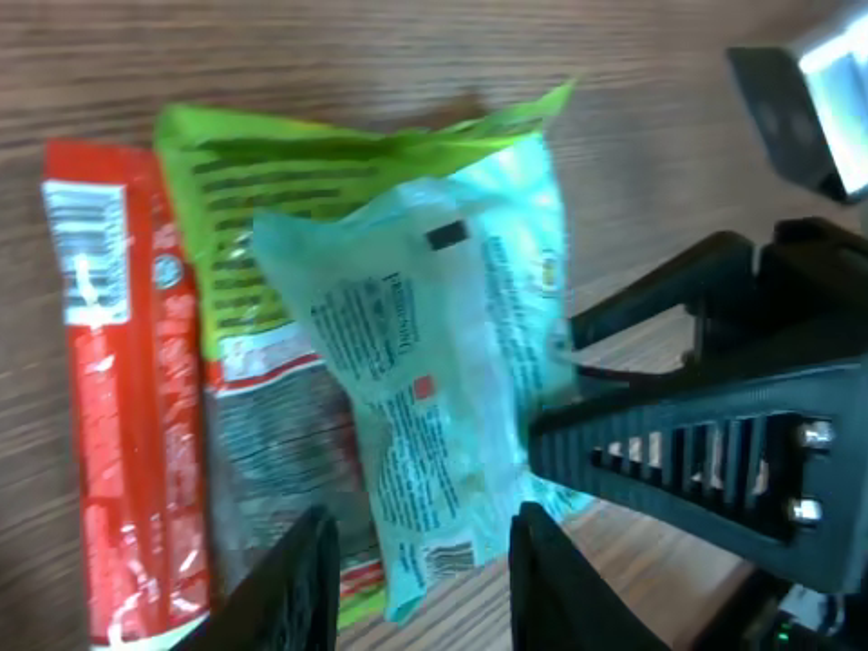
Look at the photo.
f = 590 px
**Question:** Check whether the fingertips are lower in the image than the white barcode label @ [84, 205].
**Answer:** yes

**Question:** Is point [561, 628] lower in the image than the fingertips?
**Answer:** yes

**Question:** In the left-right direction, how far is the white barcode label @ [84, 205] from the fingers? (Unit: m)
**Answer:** 0.079 left

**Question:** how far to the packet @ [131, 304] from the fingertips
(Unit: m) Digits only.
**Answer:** 0.092

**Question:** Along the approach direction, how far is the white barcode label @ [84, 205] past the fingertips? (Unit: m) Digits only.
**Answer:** 0.062

